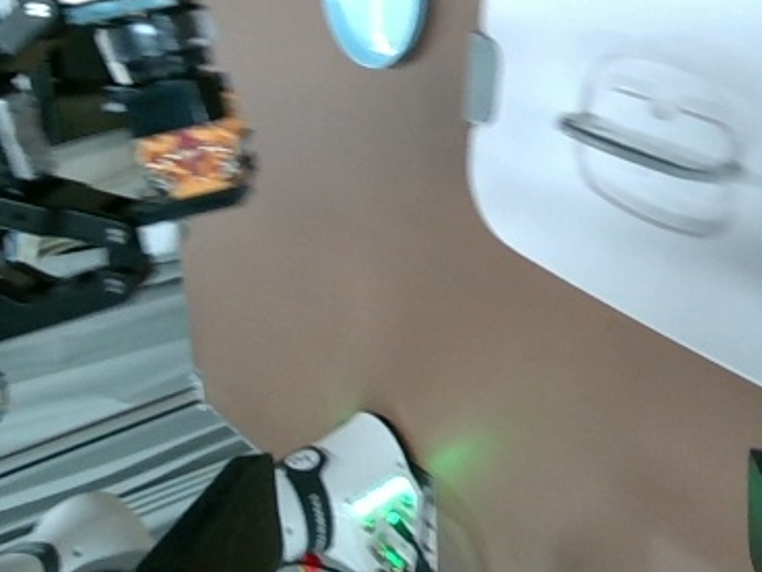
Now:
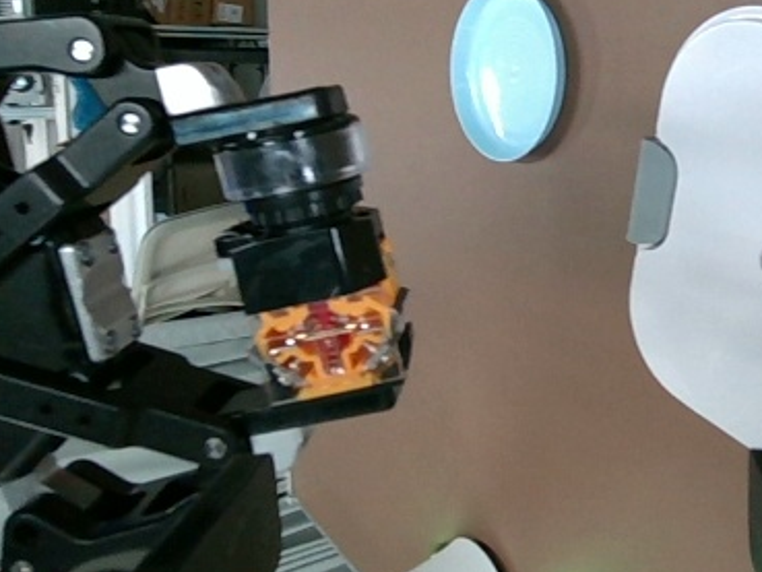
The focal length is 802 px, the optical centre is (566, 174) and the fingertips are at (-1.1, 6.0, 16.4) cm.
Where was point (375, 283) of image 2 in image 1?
[223, 118]
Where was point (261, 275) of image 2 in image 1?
[138, 112]
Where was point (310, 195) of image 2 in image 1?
[172, 58]
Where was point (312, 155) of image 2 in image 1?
[173, 30]
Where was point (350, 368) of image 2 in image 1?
[208, 176]
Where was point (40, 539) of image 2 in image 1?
out of view
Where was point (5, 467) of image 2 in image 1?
out of view
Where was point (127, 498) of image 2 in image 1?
[52, 283]
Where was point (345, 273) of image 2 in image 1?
[201, 112]
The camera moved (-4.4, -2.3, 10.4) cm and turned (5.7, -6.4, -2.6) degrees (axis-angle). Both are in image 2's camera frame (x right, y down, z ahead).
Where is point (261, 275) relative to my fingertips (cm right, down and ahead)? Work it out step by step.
In image 1: (138, 112)
Lens distortion: small
Without the rotation = (138, 112) rotated by (-5.7, 6.4, 2.6) degrees = (250, 177)
Shift in y = 177 - 275 = -98 px
Pixels from centre = 177 - 174 = 3 px
Depth = (focal length × move down - pixels from centre × move ahead) / shift = (802 × (-2.3) - 3 × 10.4) / (-98) = (-1844.6 - 31.2) / (-98) = -1875.8 / (-98) = 19.1 cm
Right of the camera = (x - centre x) × depth / focal length = (261 - 566) × 19.1 / 802 = -7.3 cm
Down from the camera = (y - centre y) × depth / focal length = (275 - 174) × 19.1 / 802 = 2.4 cm
From the fingertips = (right, down, depth) - fingertips = (-7.3, 2.4, 19.1) - (-1.1, 6.0, 16.4) = (-6.2, -3.6, 2.7) cm
Would closing now pinch that exact spot? no
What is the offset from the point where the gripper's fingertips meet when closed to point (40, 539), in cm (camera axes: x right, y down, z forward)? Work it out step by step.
In image 1: out of view, so can't triangulate
Estimated depth ≈ 20.2 cm
Right of the camera ≈ -13.4 cm
Down from the camera ≈ 9.3 cm
From the fingertips = (right, down, depth) - fingertips = (-13.4, 9.3, 20.2) - (-1.1, 6.0, 16.4) = (-12.3, 3.3, 3.8) cm
Would closing now pinch that exact spot? no
